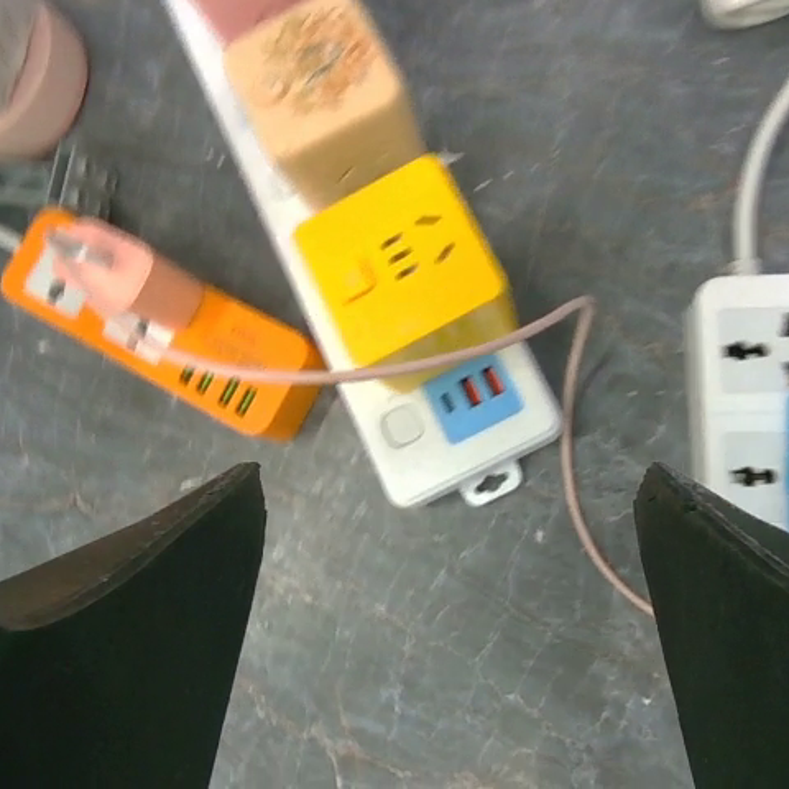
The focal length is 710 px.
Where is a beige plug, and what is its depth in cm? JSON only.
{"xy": [313, 69], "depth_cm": 26.0}
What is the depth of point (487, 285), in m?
0.24
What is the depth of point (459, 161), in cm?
34.2
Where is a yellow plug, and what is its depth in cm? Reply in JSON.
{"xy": [405, 267], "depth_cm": 24.3}
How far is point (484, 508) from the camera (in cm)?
31.5
